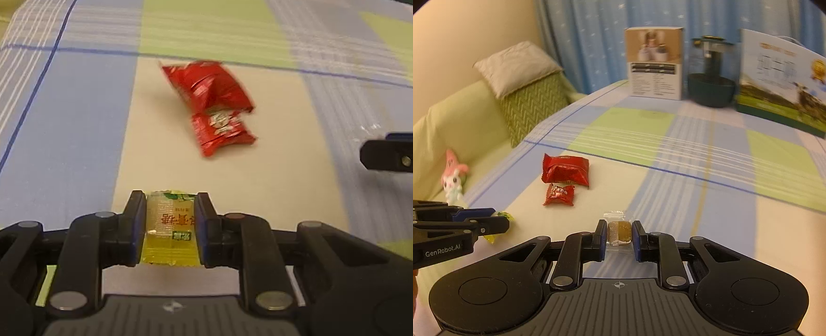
front-most of the yellow-green candy packet at <170, 231>, the point at <100, 174>: the yellow-green candy packet at <170, 231>
front-most of the large red snack bag at <207, 90>, the point at <168, 20>: the large red snack bag at <207, 90>
front-most of the point at <114, 117>, the point at <21, 173>: the point at <21, 173>
front-most of the small red packet at <221, 132>, the point at <326, 261>: the point at <326, 261>
the point at <179, 75> distance from lens: 232 millimetres
the point at <229, 176> depth estimate: 224 millimetres
spatial distance the yellow-green candy packet at <170, 231> to the small red packet at <221, 132>: 105 millimetres
range the large red snack bag at <207, 90> to the point at <114, 117>: 68 millimetres
